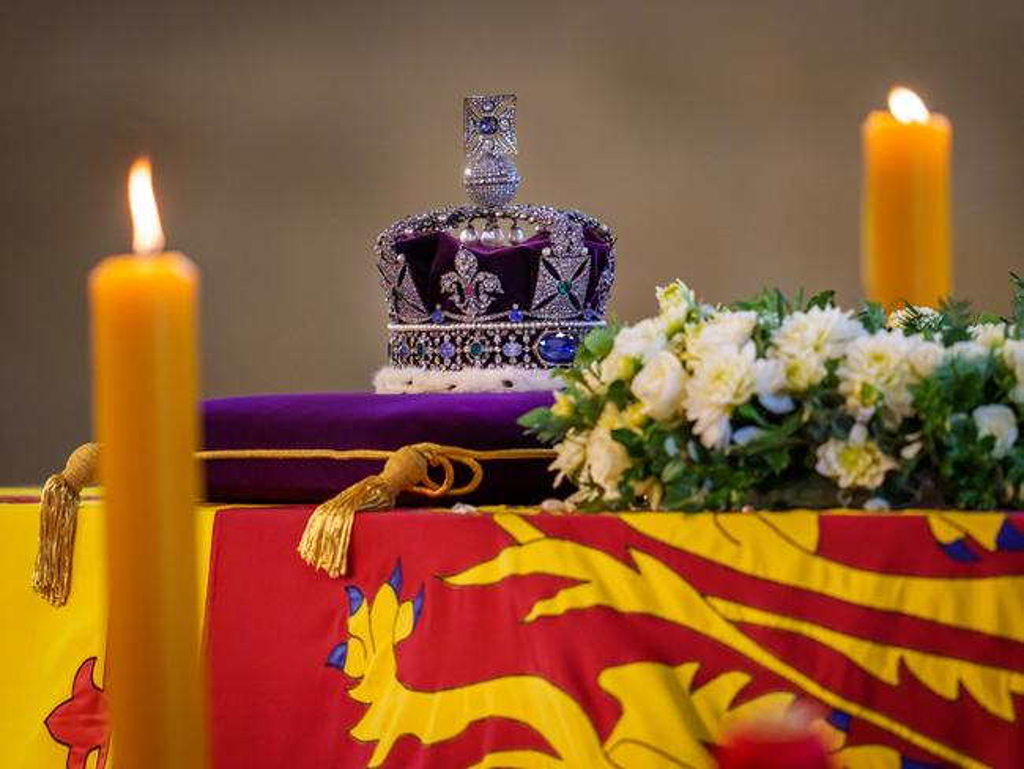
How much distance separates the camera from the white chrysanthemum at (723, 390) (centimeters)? 251.6 cm.
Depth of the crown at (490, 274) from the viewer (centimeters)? 320.7 cm.
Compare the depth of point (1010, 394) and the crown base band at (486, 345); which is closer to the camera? Point (1010, 394).
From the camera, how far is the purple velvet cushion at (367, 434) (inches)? 114.9 in.
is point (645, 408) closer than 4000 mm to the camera Yes.
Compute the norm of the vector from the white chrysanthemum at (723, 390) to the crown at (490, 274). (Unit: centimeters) 73.5 cm.
